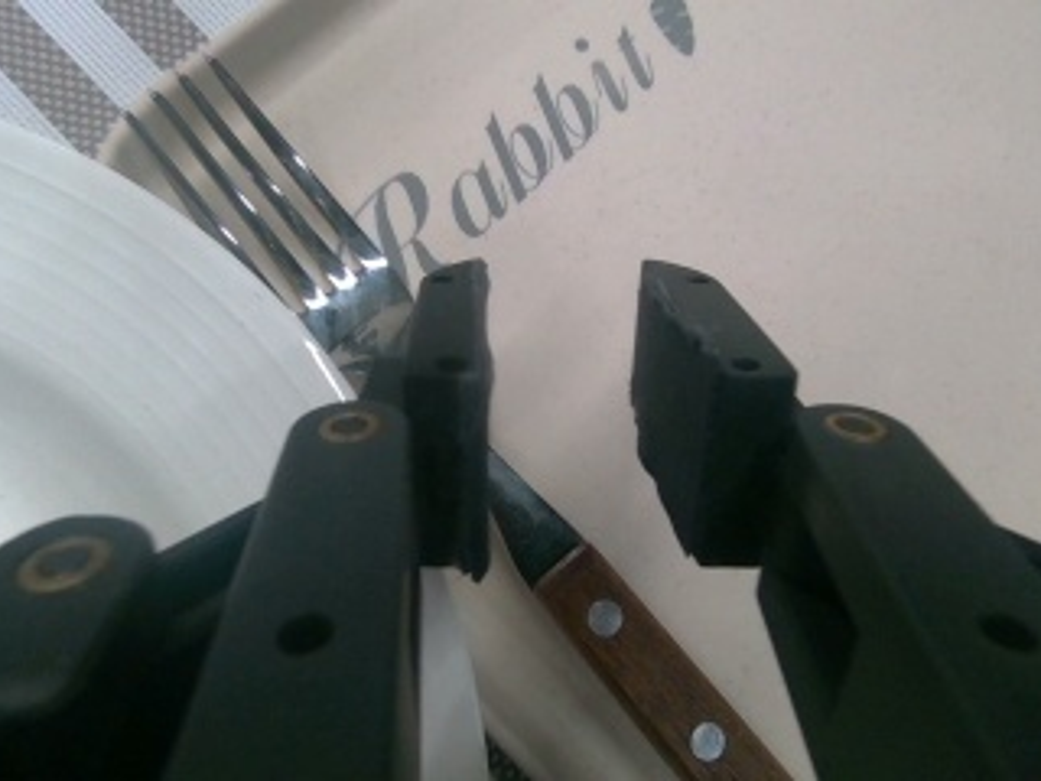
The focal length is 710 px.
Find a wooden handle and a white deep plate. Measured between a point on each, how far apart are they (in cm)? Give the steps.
Wooden handle: pixel (691, 724), depth ≈ 11.8 cm
White deep plate: pixel (73, 372), depth ≈ 10.5 cm
Difference in the image plane ≈ 11.2 cm
Depth difference = 11.8 − 10.5 = 1.3 cm
Distance = √(difference in the image plane² + depth difference²) = √(11.2² + 1.3²) = 11.3 cm
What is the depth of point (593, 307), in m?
0.14
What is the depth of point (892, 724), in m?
0.06
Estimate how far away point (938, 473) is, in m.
0.07
